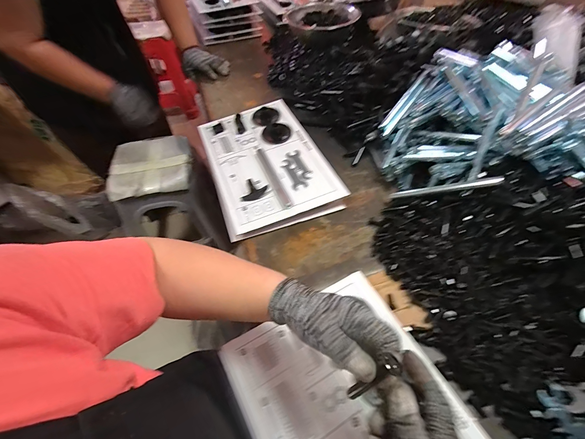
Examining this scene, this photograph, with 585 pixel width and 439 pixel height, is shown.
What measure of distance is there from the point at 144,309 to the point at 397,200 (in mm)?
462

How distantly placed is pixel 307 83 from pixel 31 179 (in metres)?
1.859

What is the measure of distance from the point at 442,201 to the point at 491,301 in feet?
0.584

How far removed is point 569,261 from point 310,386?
1.278 feet

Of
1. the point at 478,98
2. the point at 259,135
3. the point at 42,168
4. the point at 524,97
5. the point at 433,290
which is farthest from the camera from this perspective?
the point at 42,168

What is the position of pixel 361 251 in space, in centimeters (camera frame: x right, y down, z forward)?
(12.2, 5.7, 49.9)

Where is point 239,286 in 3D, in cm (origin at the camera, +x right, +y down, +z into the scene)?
(-5.6, 7.1, 29.8)

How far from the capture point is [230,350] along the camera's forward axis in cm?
37.2

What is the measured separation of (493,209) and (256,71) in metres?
0.815

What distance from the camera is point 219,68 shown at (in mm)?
931

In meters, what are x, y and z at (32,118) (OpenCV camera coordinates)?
(-1.242, -0.484, 1.342)

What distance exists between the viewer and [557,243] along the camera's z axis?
0.394m

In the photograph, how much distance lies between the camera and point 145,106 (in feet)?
2.837

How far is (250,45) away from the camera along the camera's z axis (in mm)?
1090

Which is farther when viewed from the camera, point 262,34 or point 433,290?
point 262,34

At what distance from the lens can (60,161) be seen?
161.9 centimetres

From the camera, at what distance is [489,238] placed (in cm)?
44.5

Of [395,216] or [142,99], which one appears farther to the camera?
[142,99]

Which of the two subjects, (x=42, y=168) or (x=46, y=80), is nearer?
(x=46, y=80)

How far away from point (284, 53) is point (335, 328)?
3.109 feet

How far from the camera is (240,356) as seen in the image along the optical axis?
1.210ft

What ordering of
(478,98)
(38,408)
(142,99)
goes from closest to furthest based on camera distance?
(38,408)
(478,98)
(142,99)

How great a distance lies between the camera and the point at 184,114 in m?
2.176
